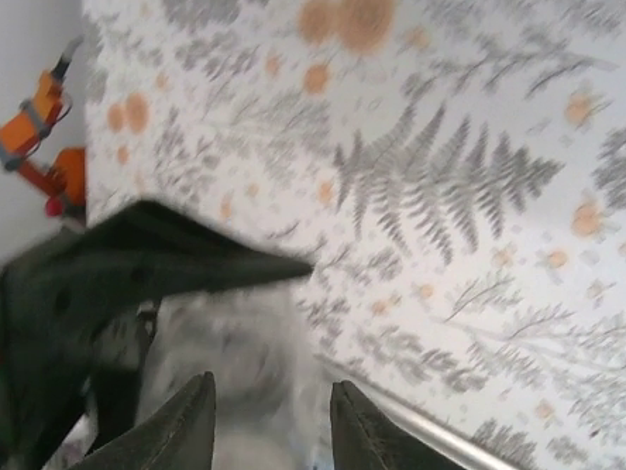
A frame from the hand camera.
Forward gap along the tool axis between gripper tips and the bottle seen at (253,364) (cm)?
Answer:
I'd say 2.3 centimetres.
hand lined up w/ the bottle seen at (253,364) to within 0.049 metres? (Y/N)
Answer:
Y
